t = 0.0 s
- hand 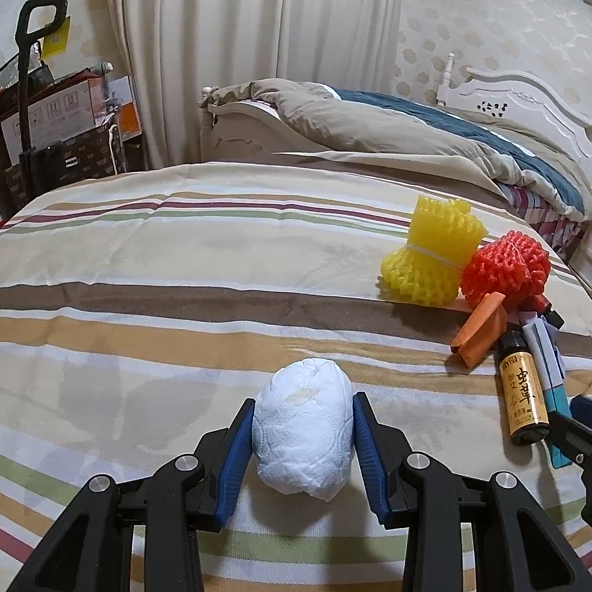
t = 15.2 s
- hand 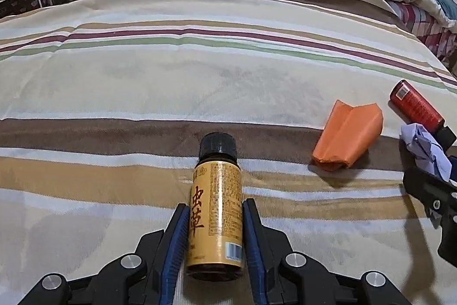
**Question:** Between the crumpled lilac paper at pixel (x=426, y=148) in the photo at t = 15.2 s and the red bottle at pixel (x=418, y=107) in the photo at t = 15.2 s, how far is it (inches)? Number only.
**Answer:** 2.1

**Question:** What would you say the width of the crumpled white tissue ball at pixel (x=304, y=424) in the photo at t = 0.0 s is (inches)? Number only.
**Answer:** 1.4

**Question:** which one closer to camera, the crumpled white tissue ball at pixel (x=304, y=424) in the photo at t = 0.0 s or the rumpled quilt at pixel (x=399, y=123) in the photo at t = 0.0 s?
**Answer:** crumpled white tissue ball

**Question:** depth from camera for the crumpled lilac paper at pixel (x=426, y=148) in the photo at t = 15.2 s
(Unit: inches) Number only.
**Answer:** 5.3

